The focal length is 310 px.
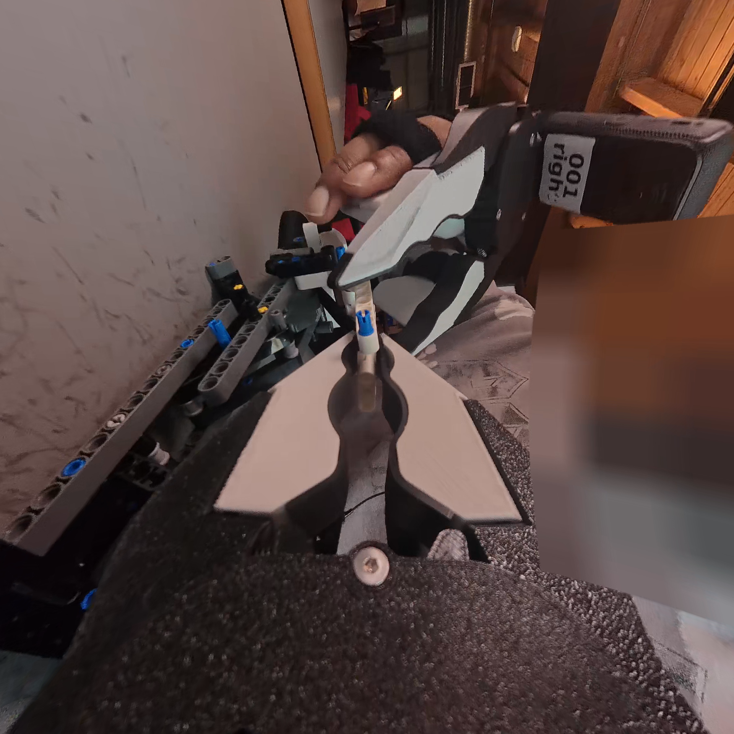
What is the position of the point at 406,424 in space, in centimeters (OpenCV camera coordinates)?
(1.1, 1.6, 8.6)

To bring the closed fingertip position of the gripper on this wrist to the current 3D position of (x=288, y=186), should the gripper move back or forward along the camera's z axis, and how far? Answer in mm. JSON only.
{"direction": "forward", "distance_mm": 193}

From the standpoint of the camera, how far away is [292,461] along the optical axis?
7.4 cm

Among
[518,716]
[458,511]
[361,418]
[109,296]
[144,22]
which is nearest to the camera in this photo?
[518,716]

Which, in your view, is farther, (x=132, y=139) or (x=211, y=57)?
(x=211, y=57)

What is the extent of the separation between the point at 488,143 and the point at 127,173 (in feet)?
0.523

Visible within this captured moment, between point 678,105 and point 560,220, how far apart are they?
4.795 feet

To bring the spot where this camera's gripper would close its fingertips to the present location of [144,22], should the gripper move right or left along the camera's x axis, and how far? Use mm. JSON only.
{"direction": "left", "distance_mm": 103}

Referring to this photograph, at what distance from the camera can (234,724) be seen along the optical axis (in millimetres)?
37

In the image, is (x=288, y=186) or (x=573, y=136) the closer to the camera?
(x=573, y=136)

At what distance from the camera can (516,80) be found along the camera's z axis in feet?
13.914

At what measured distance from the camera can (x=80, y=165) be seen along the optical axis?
0.105 metres

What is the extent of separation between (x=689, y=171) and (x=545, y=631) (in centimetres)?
18.7

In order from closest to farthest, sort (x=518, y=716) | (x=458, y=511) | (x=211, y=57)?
1. (x=518, y=716)
2. (x=458, y=511)
3. (x=211, y=57)

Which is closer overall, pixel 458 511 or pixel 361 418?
pixel 458 511

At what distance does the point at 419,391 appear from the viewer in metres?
0.098

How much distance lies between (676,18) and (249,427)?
15.485 feet

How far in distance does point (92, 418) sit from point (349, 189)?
14.4 centimetres

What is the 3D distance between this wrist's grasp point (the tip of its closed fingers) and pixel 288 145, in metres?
0.334

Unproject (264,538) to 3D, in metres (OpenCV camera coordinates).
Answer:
(-0.020, 0.034, 0.060)

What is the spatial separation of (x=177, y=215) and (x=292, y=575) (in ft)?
0.558

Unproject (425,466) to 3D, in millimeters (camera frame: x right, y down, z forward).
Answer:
(14, 24, 74)

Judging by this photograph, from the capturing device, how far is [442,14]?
4.310 meters

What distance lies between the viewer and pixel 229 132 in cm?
21.6

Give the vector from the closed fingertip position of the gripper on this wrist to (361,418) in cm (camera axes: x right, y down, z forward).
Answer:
(-0.6, 6.9, 17.9)

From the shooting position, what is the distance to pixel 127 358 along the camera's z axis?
0.116 metres

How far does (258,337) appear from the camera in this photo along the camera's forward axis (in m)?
0.138
